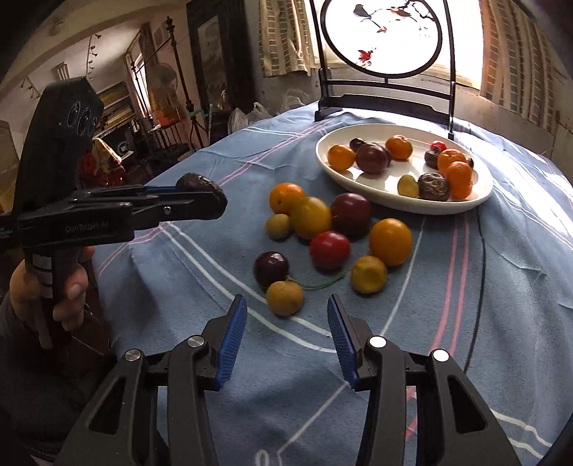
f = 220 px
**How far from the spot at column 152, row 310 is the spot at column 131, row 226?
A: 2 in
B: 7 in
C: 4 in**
C: 4 in

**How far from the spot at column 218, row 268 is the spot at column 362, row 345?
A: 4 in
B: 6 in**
B: 6 in

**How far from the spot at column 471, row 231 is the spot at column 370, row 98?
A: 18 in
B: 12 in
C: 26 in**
A: 18 in

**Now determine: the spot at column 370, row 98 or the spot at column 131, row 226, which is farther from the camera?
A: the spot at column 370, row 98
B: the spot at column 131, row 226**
A: the spot at column 370, row 98

